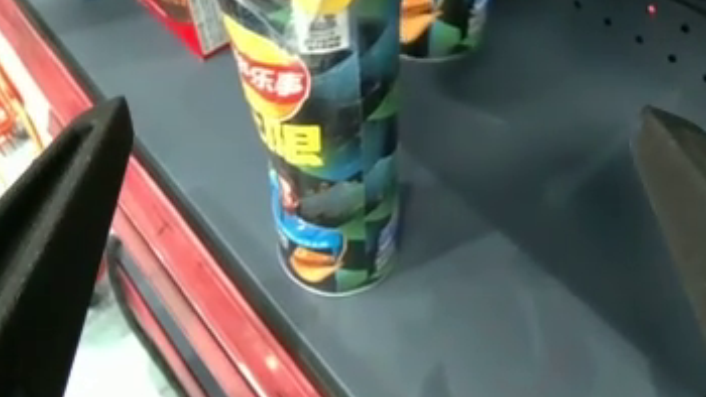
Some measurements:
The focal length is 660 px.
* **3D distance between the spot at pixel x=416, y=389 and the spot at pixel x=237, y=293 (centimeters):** 10.9
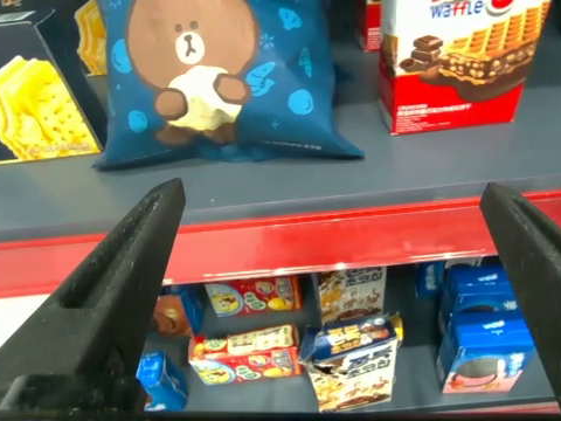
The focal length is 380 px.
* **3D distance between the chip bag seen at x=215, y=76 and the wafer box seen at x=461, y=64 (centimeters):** 16.6
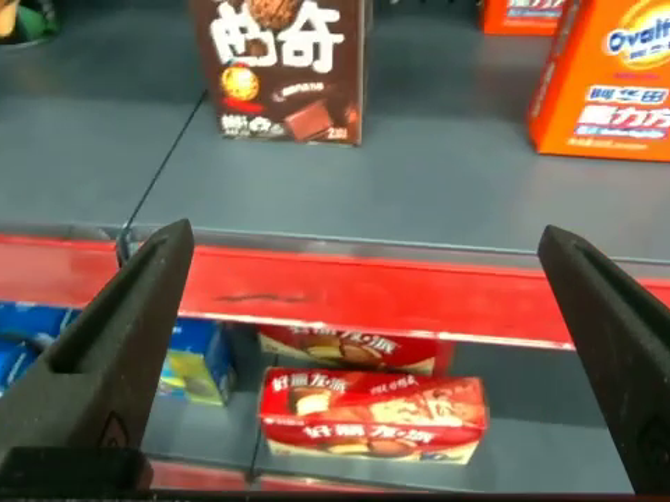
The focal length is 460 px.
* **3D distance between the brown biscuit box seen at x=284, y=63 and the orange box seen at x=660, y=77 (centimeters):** 19.6
